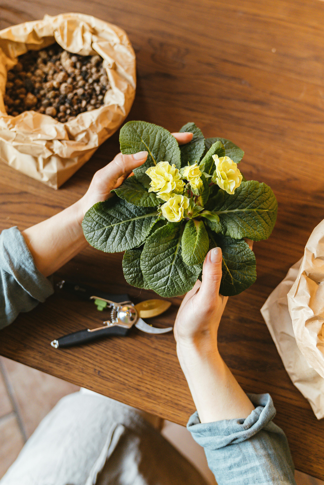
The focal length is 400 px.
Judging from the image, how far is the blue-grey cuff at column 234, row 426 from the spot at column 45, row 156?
Approx. 48.5 centimetres.
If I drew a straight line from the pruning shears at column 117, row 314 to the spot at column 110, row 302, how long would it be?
Approx. 2.4 centimetres.
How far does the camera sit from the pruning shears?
Approx. 63.1 centimetres.
